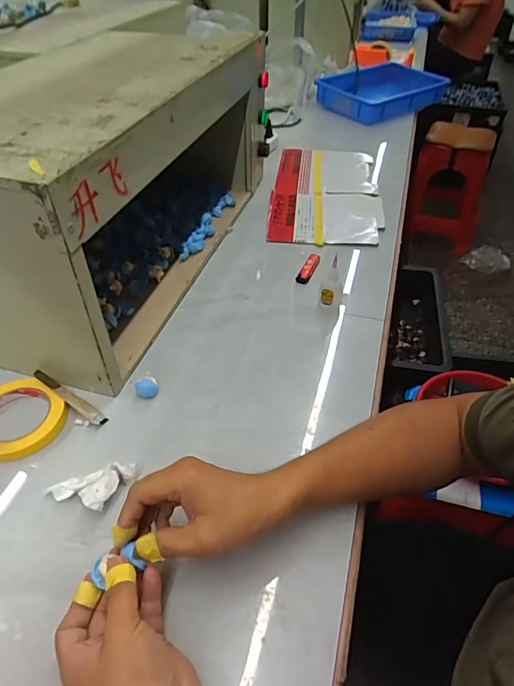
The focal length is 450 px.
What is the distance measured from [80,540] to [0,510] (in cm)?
9.2

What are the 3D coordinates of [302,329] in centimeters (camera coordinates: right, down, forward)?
(6.7, -2.0, 67.1)

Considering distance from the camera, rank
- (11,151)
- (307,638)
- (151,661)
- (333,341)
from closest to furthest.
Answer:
(151,661)
(307,638)
(11,151)
(333,341)

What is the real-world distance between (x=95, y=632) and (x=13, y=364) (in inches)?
14.45

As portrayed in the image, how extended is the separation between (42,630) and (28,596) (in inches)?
1.35

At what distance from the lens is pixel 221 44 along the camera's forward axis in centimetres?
72.4

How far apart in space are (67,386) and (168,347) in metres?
0.139

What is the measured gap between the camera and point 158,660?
310 mm

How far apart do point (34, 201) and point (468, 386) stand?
32.62 inches

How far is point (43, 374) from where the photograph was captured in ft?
1.875

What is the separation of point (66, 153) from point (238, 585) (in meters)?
0.432

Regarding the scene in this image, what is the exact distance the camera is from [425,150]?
5.766 feet

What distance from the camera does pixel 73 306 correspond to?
48.2 cm

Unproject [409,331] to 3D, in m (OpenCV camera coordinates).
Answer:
(0.410, -0.031, 1.216)

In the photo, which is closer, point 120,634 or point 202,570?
point 120,634

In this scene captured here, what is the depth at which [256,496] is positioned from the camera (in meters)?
0.390

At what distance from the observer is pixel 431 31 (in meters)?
2.114

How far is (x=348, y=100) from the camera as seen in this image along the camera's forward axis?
1.257 metres

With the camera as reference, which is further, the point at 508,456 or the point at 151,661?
the point at 508,456

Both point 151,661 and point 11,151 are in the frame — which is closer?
point 151,661

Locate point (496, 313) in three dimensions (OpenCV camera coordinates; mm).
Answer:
(917, -113, 1733)

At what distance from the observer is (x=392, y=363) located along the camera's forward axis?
102.9cm

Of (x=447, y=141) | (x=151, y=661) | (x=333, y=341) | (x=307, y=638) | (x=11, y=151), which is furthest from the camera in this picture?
(x=447, y=141)
